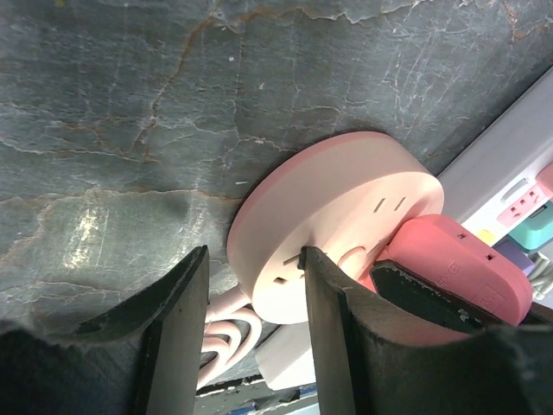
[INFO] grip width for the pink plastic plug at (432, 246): 1.0 inches.
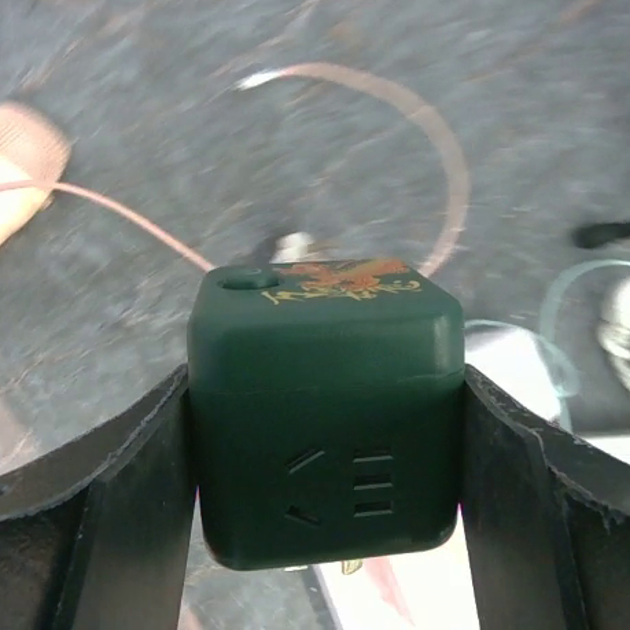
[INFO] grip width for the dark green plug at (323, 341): 2.1 inches.
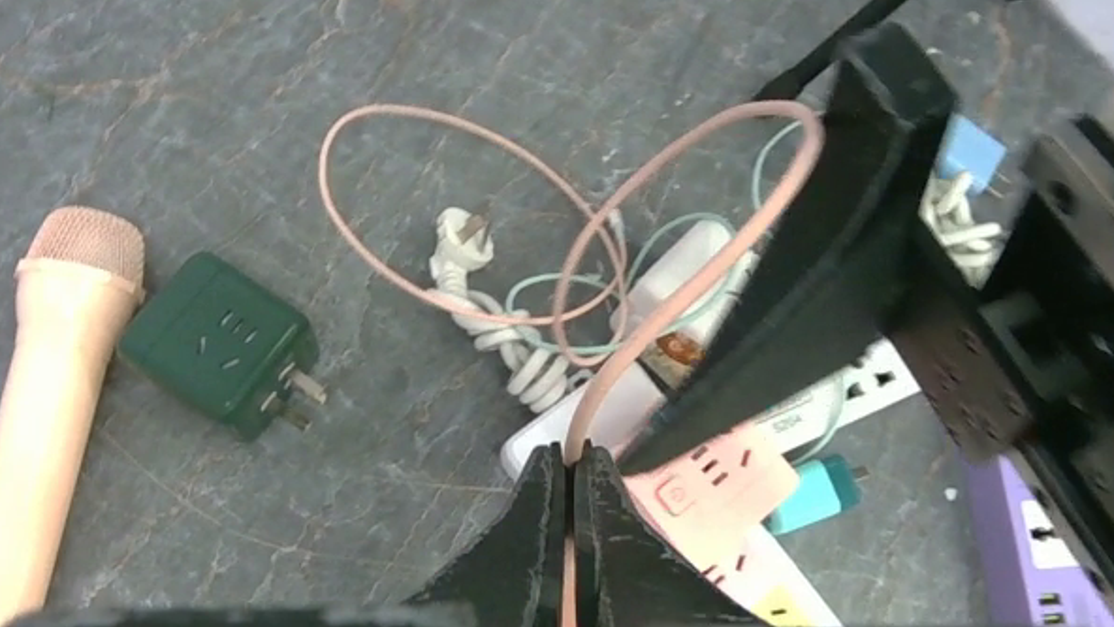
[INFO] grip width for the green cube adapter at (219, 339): 2.7 inches.
